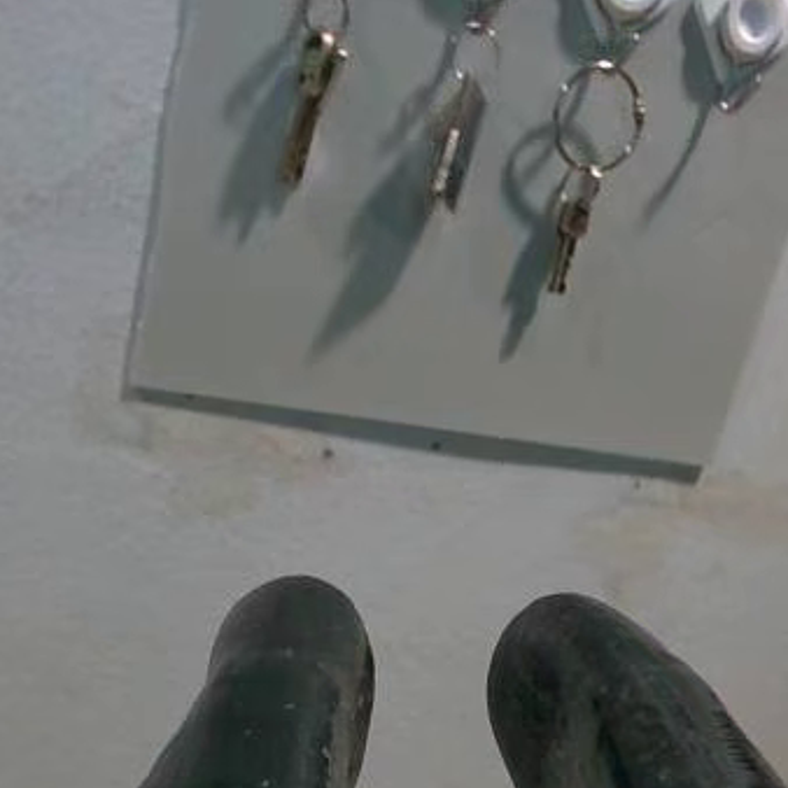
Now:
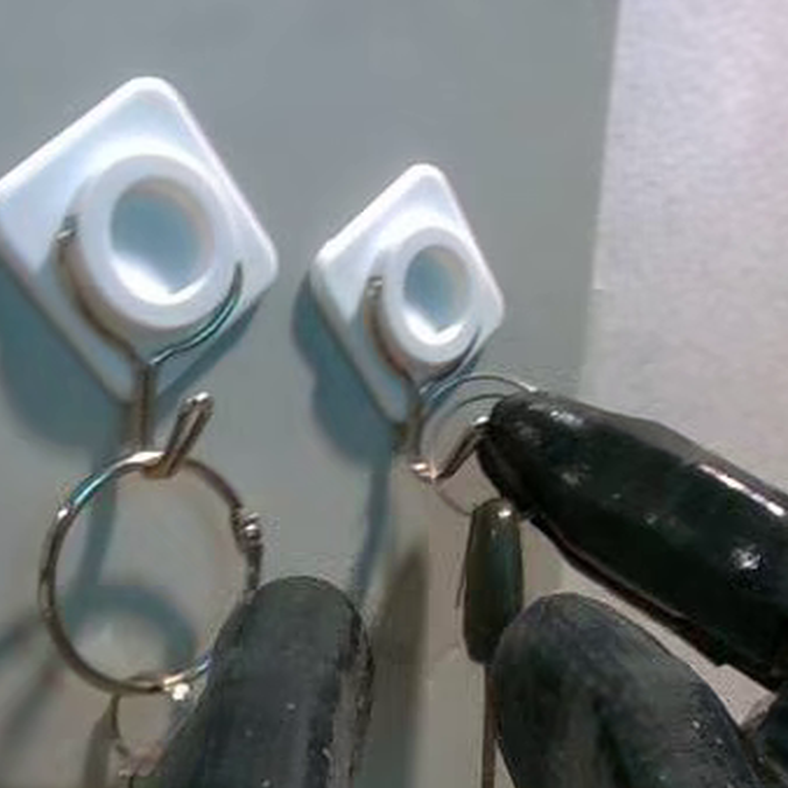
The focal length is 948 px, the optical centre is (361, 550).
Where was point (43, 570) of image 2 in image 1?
[554, 110]
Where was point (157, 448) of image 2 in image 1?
[610, 61]
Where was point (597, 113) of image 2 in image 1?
out of view
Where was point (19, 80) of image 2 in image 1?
out of view
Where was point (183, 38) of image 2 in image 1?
out of view
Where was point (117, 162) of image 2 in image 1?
out of view
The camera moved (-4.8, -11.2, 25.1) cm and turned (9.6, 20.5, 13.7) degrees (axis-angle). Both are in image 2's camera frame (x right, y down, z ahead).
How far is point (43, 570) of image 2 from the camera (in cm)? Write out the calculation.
In image 1: (554, 110)
Lens distortion: small
Corrected for the turn = (554, 110) rotated by (-9.6, -20.5, -13.7) degrees = (126, 296)
Disparity in y = 296 - 570 = -274 px
Pixels from centre = 296 - 550 = -254 px
Depth = (focal length · move down - pixels from centre · move ahead) / disparity = (948 · (-11.2) - (-254) · 25.1) / (-274) = (-10617.6 - (-6375.4)) / (-274) = -4242.2 / (-274) = 15.5 cm
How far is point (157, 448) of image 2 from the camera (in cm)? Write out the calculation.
In image 1: (610, 61)
Lens distortion: small
Corrected for the turn = (610, 61) rotated by (-9.6, -20.5, -13.7) degrees = (167, 249)
Disparity in y = 249 - 448 = -199 px
Pixels from centre = 249 - 550 = -301 px
Depth = (focal length · move down - pixels from centre · move ahead) / disparity = (948 · (-11.2) - (-301) · 25.1) / (-199) = (-10617.6 - (-7555.1)) / (-199) = -3062.5 / (-199) = 15.4 cm
